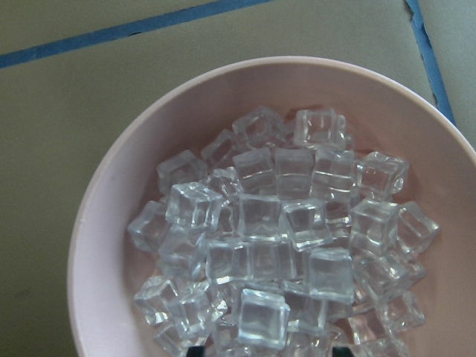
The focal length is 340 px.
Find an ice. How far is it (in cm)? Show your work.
Pixel: (184, 167)
Edge pixels: (158, 180), (202, 160)
Size in pixels = √((202 - 158)² + (180 - 160)²) = 48 px
Real size ≈ 2.9 cm
Depth = focal length × real size / size in pixels = 340 × 2.9 / 48 = 20.5 cm
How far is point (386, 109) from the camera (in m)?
0.175
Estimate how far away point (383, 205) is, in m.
0.197
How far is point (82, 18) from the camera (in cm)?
26.2
